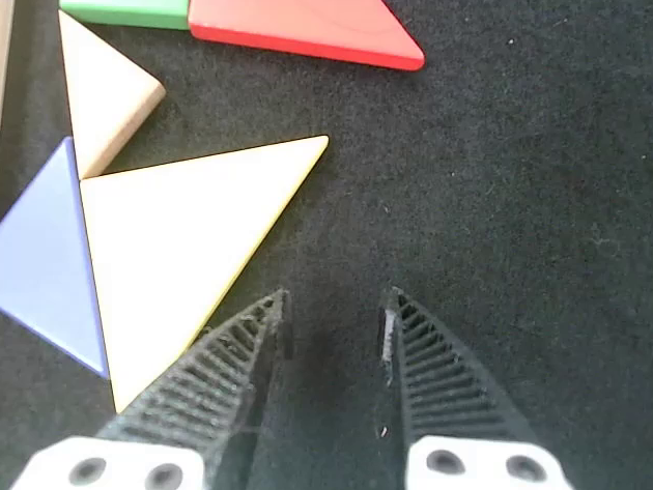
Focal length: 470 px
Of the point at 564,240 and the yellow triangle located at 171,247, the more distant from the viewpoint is the point at 564,240.
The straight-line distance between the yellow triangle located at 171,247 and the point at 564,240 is 12cm.
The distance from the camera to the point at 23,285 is 12cm.
